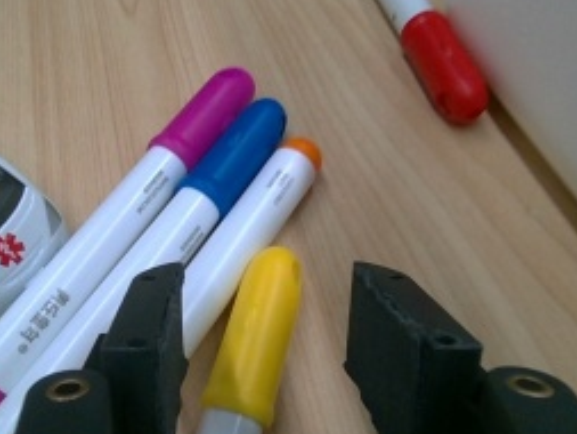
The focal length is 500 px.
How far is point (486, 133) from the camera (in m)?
0.174
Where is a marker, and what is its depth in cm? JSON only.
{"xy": [39, 314], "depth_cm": 12.2}
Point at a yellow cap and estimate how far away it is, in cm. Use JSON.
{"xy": [247, 368], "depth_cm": 11.4}
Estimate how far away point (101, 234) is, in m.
0.134
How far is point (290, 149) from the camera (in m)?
0.149
